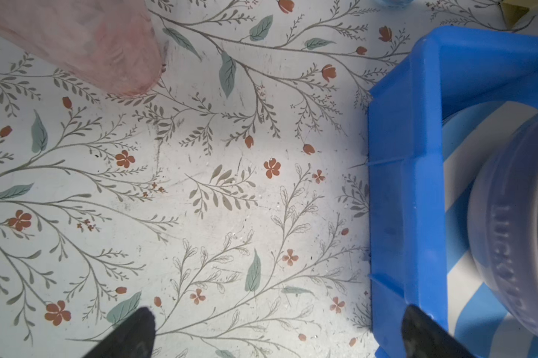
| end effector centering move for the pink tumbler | 8.8 centimeters to the left, 10.1 centimeters up |
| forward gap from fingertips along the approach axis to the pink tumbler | 6.4 centimeters |
